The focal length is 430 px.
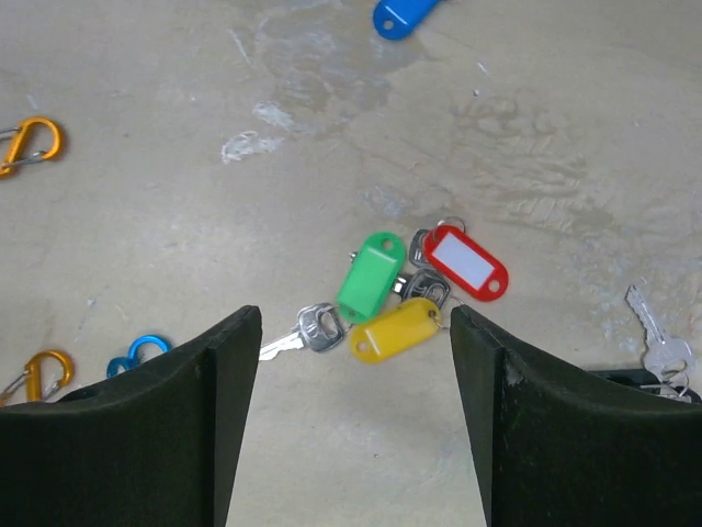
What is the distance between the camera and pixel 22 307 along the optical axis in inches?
9.05

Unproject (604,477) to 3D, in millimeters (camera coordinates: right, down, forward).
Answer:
(34, 29, 59)

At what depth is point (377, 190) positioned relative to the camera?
0.22 metres

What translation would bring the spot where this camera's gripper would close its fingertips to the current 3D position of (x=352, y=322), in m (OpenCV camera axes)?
(-0.002, 0.011, 0.069)

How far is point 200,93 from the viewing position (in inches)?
8.72

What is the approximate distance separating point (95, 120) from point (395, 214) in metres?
0.17

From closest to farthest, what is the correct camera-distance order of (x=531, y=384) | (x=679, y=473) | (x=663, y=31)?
(x=679, y=473), (x=531, y=384), (x=663, y=31)

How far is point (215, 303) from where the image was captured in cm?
22.6

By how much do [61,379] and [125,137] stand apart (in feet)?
0.43

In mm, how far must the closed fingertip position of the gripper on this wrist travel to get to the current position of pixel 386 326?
71

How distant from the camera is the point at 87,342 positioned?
229 millimetres

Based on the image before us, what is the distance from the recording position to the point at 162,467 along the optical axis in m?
0.08

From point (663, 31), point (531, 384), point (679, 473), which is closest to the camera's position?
point (679, 473)

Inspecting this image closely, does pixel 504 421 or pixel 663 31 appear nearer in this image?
pixel 504 421

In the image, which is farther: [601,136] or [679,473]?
[601,136]

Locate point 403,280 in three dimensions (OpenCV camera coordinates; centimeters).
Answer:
(2.3, 0.6, 21.9)

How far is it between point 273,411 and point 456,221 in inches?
5.41

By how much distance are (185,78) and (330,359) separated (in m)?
0.16

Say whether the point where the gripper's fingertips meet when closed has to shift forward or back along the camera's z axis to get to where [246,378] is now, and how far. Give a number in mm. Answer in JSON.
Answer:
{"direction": "back", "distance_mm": 20}

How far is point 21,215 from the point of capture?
228 millimetres

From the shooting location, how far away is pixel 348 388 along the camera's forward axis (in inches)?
8.86

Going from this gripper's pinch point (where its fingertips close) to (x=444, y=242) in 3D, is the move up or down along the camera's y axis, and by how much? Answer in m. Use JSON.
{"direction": "up", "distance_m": 0.029}

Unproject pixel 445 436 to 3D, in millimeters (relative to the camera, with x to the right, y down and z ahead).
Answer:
(46, 87, 224)

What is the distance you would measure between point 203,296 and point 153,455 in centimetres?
16.2

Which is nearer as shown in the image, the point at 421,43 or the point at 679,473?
the point at 679,473

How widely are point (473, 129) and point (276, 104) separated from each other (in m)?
0.10

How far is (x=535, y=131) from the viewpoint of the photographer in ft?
0.71
